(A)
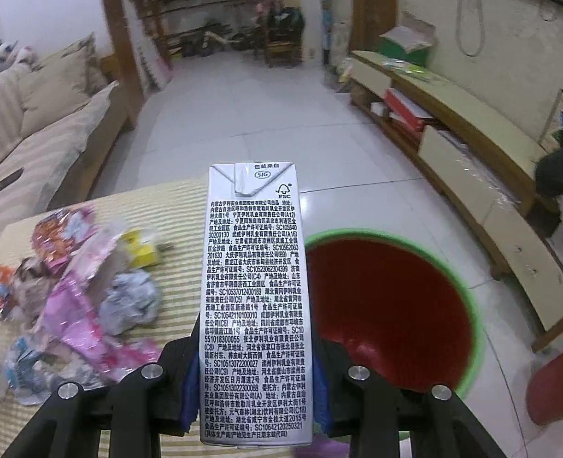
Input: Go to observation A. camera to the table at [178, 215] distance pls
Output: 40.7 cm
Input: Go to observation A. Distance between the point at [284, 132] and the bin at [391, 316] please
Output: 136.5 cm
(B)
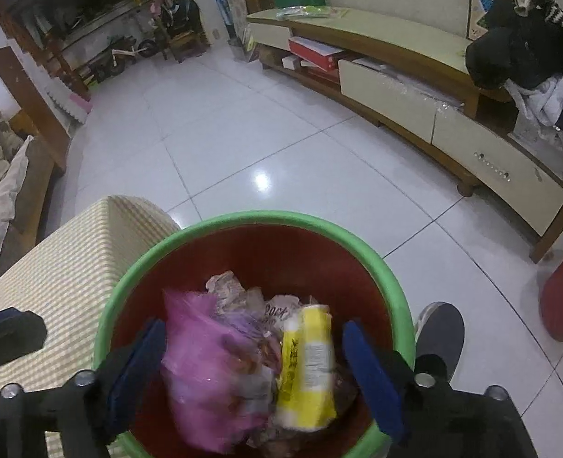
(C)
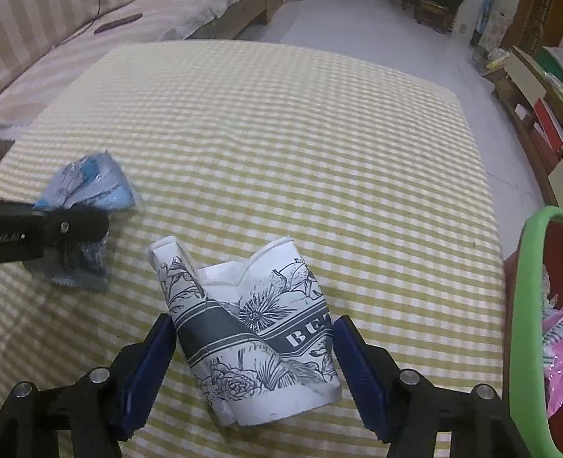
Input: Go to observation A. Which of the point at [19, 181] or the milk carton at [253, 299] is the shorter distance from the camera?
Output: the milk carton at [253, 299]
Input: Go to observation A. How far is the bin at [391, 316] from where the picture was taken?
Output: 39.8 cm
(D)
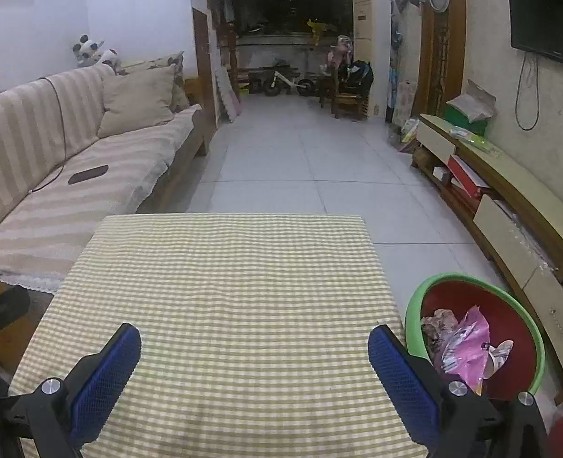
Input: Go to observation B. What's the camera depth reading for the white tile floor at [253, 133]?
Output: 122.2 cm
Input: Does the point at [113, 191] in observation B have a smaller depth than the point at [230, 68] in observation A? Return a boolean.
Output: true
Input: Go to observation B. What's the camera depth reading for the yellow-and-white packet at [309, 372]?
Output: 19.9 cm
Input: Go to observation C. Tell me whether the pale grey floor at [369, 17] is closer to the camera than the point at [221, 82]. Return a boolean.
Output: false
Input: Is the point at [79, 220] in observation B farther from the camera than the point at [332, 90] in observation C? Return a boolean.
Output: true
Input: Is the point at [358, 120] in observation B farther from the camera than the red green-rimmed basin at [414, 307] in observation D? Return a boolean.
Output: true
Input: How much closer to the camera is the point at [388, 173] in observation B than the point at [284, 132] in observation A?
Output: 64.8 cm
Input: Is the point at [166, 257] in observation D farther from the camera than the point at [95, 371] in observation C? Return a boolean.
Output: true
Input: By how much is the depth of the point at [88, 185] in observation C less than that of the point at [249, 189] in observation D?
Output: 144.5 cm
